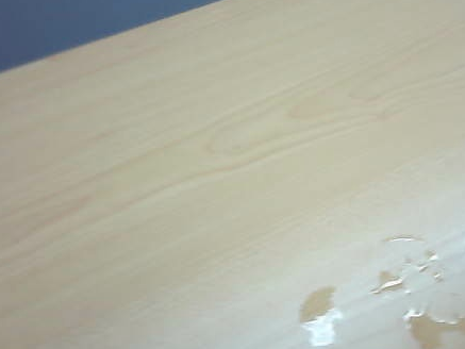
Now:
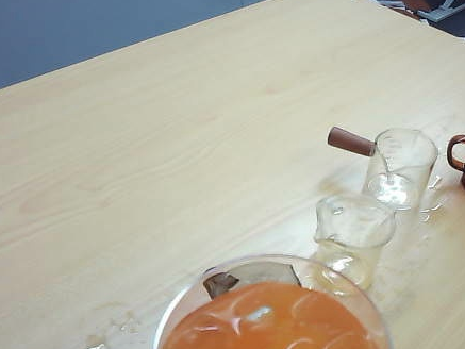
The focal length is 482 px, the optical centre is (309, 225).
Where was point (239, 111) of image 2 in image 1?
out of view
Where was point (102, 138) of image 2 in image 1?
[373, 43]
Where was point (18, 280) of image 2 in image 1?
[294, 193]
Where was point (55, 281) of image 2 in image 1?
[335, 199]
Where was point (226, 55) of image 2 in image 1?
out of view
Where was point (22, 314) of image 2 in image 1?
[301, 233]
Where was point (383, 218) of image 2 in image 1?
out of view
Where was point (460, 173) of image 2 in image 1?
out of view
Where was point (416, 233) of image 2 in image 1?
out of view
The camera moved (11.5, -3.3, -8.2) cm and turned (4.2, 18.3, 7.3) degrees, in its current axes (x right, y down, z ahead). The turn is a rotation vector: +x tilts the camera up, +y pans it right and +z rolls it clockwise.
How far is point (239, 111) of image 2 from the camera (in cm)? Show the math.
In image 1: out of view, so can't triangulate
Depth by eye ~ 55.8 cm
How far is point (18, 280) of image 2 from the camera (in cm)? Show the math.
In image 1: (294, 193)
Lens distortion: small
With the camera's turn undone = (294, 193) rotated by (-4.2, -18.3, -7.3) degrees = (131, 240)
Parallax in x = 131 - 18 = 113 px
Pixels from centre = 131 - 309 = -178 px
Depth = (focal length * move right - pixels from centre * move ahead) / parallax = (482 * 11.5 - (-178) * (-8.2)) / 113 = (5543 - 1459.6) / 113 = 4083.4 / 113 = 36.1 cm
